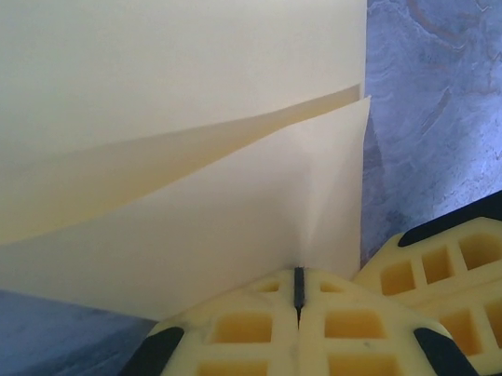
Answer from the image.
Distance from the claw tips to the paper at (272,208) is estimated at 2.6 centimeters.
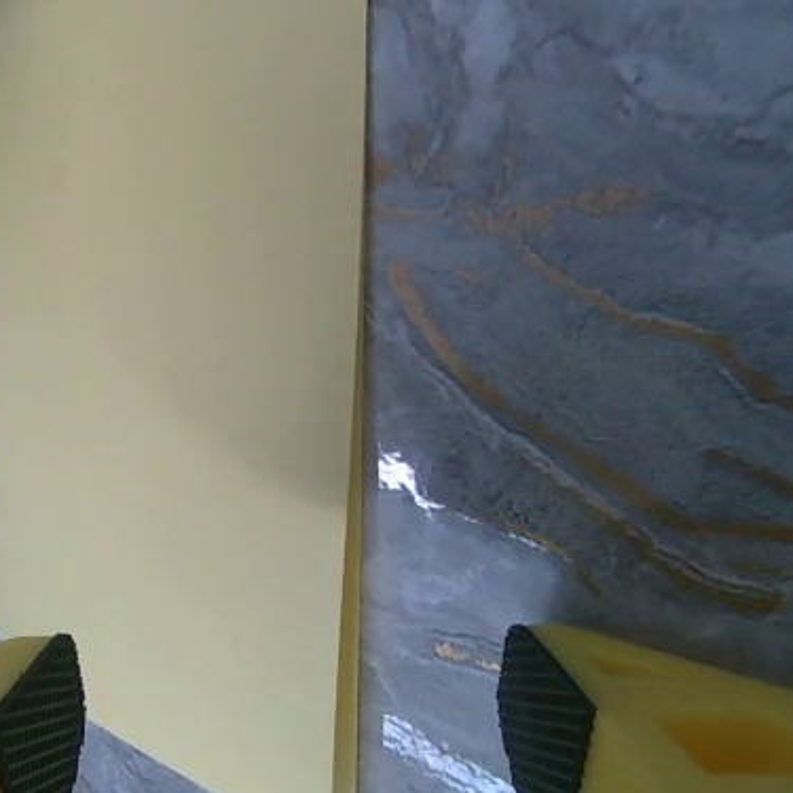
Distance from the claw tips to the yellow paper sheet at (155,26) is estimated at 8.6 centimeters.
